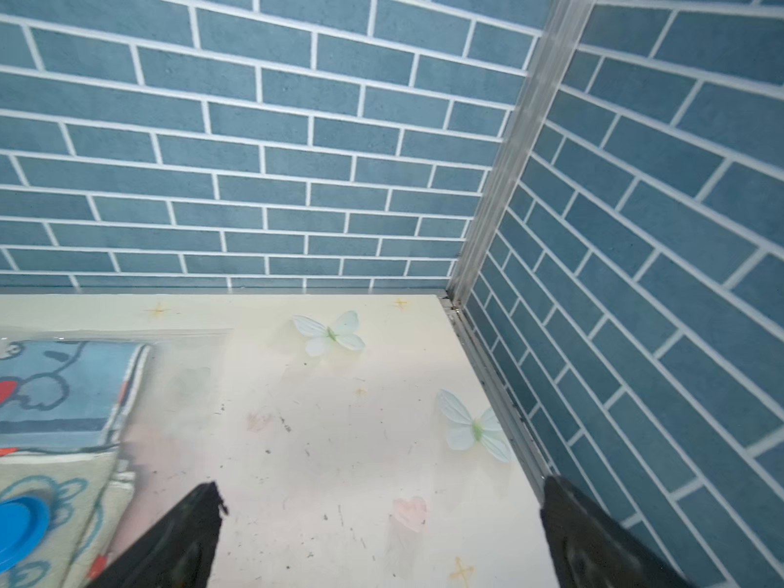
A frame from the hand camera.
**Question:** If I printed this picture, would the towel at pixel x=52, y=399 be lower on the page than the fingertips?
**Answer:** no

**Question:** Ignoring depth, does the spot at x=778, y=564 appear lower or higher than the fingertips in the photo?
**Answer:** lower

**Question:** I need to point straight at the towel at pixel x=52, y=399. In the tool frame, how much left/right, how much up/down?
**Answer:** left: 0.334 m, down: 0.146 m

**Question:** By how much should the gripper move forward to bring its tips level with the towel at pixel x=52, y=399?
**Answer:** 0.199 m

